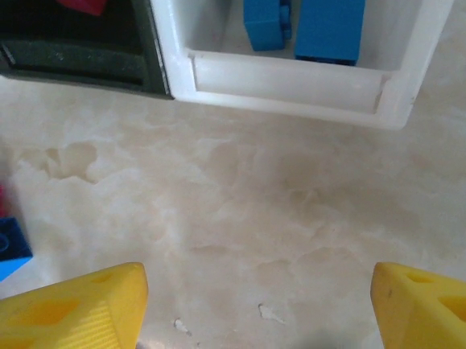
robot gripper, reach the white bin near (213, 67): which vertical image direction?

up

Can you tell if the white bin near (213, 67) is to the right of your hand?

no

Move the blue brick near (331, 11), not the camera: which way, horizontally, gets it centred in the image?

left

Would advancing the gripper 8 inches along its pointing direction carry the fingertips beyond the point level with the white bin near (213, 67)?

yes

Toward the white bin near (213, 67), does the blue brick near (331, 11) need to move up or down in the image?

down

